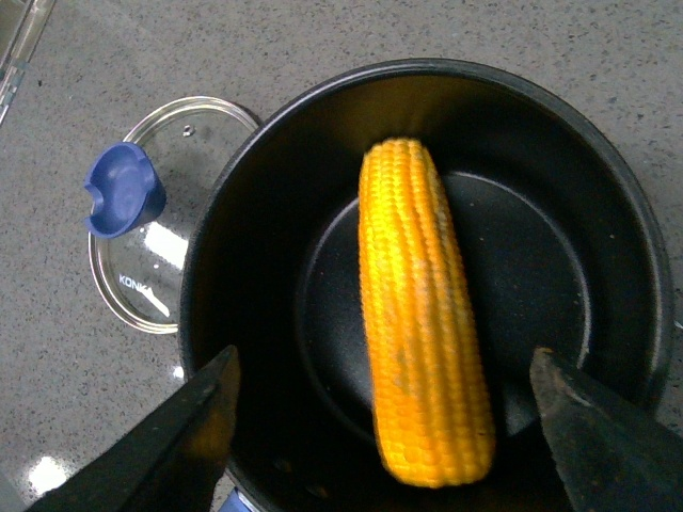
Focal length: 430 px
The spot at pixel (350, 385) has a depth from the camera of 22.4 cm.
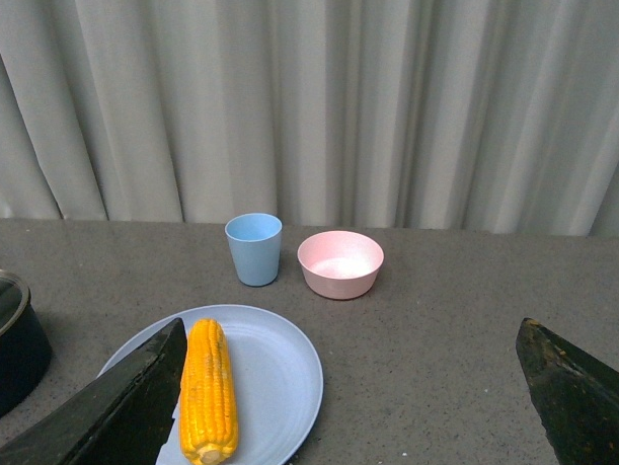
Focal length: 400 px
The spot at pixel (529, 306) has a depth from the camera of 52.7 cm.
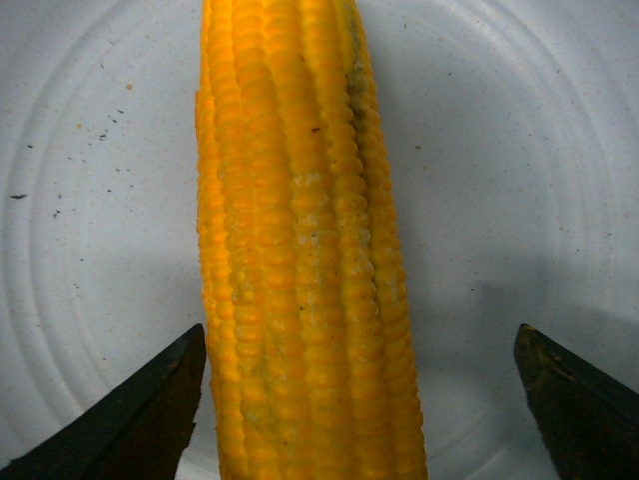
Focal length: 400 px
The spot at pixel (234, 116) has a depth from the camera of 8.1 cm.
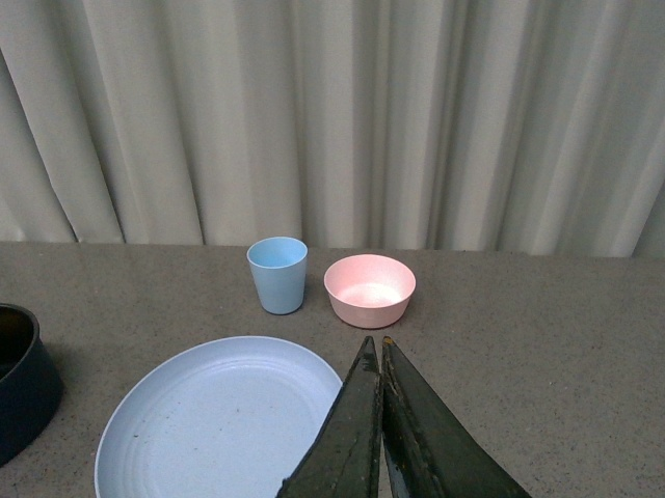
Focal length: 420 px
The spot at pixel (189, 323) has a depth from the camera of 54.0 cm.
